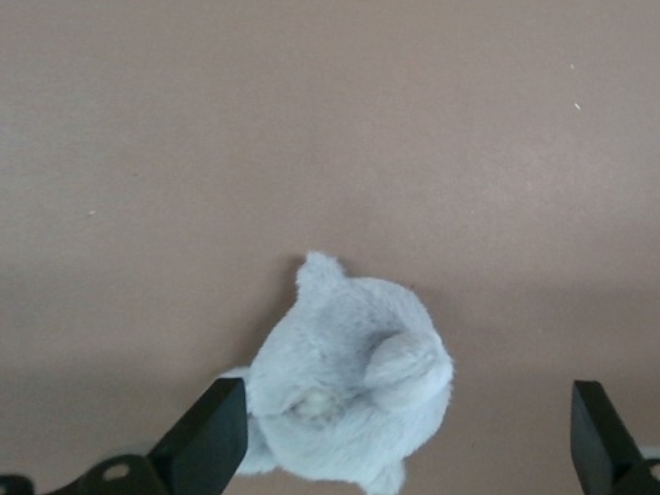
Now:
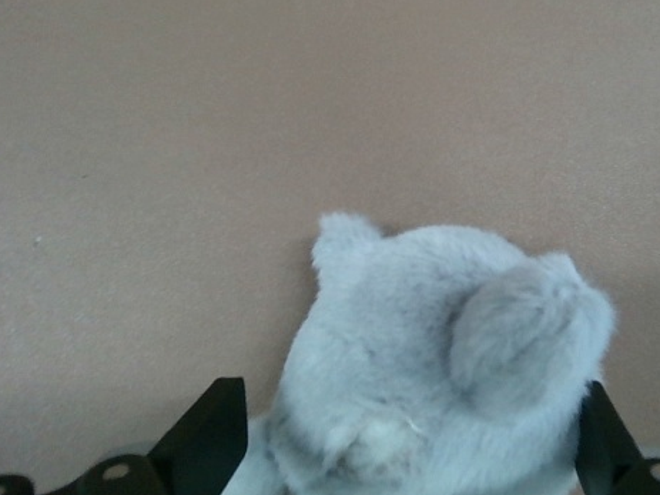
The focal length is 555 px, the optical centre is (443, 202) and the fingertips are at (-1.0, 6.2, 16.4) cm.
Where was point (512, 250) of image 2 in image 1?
[419, 308]
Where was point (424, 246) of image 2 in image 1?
[367, 295]
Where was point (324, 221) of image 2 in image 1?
[309, 256]
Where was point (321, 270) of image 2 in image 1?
[300, 288]
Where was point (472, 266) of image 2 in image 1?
[392, 317]
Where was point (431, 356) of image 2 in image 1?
[355, 366]
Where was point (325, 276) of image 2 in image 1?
[303, 294]
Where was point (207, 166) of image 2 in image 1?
[224, 183]
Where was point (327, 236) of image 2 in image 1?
[309, 267]
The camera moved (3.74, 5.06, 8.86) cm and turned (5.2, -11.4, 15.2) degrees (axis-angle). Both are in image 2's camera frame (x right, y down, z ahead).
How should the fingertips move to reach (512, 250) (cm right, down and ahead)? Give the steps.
Same point in image 1: (419, 308)
Lens distortion: small
With the camera's turn undone = (419, 308) rotated by (-5.2, 11.4, -15.2) degrees = (566, 351)
Shift in y = 351 - 250 = 101 px
Pixels from centre = 351 - 202 = 149 px
Depth = (focal length * move down - pixels from centre * move ahead) / shift = (555 * 5.06 - 149 * 8.86) / 101 = (2808.3 - 1320.14) / 101 = 1488.16 / 101 = 14.7 cm
Right of the camera = (x - centre x) * depth / focal length = (512 - 443) * 14.7 / 555 = 1.8 cm
Down from the camera = (y - centre y) * depth / focal length = (250 - 202) * 14.7 / 555 = 1.3 cm
From the fingertips = (right, down, depth) - fingertips = (1.8, 1.3, 14.7) - (-1.0, 6.2, 16.4) = (2.8, -4.9, -1.7) cm
Between the fingers? no
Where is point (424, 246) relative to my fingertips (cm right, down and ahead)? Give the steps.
Same point in image 1: (367, 295)
Lens distortion: small
With the camera's turn undone = (367, 295) rotated by (-5.2, 11.4, -15.2) degrees = (511, 349)
Shift in y = 349 - 246 = 103 px
Pixels from centre = 349 - 202 = 147 px
Depth = (focal length * move down - pixels from centre * move ahead) / shift = (555 * 5.06 - 147 * 8.86) / 103 = (2808.3 - 1302.42) / 103 = 1505.88 / 103 = 14.6 cm
Right of the camera = (x - centre x) * depth / focal length = (424 - 443) * 14.6 / 555 = -0.5 cm
Down from the camera = (y - centre y) * depth / focal length = (246 - 202) * 14.6 / 555 = 1.2 cm
From the fingertips = (right, down, depth) - fingertips = (-0.5, 1.2, 14.6) - (-1.0, 6.2, 16.4) = (0.5, -5.0, -1.8) cm
Between the fingers? no
